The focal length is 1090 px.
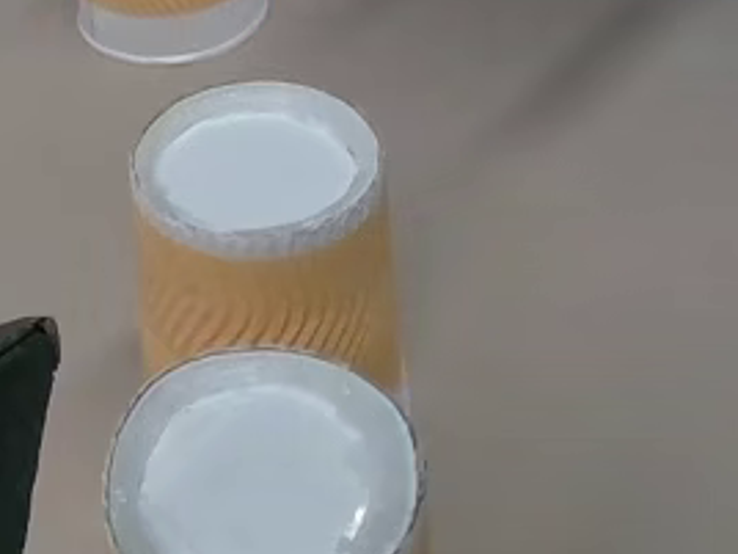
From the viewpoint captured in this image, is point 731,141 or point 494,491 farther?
point 731,141

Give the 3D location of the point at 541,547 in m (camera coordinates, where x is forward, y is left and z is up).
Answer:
(0.266, -0.042, -0.066)

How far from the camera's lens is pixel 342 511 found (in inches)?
6.94

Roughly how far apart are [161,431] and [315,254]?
57 millimetres

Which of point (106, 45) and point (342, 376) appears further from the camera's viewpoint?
point (106, 45)

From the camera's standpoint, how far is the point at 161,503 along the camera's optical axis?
178 mm

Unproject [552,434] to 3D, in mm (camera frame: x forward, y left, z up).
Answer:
(290, -49, -42)

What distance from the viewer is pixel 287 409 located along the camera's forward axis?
0.189 m

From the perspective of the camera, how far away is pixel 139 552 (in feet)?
0.566

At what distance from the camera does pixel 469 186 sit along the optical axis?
13.98 inches

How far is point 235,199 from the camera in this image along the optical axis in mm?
227

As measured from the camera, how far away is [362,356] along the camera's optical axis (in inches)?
10.01

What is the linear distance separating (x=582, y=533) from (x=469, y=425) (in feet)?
0.136

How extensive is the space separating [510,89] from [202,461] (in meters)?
0.241

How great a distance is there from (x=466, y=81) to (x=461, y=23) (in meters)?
0.035

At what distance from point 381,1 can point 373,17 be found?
0.012 meters

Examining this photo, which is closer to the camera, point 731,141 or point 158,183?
point 158,183

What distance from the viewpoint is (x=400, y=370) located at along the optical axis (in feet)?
0.923

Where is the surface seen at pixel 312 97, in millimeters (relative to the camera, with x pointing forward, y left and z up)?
(245, 13, 40)

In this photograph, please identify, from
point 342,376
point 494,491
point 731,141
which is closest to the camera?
point 342,376

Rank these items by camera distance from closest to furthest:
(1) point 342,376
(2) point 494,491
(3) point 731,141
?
(1) point 342,376
(2) point 494,491
(3) point 731,141

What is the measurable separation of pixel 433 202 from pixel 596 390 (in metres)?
0.085

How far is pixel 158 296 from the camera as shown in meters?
0.239
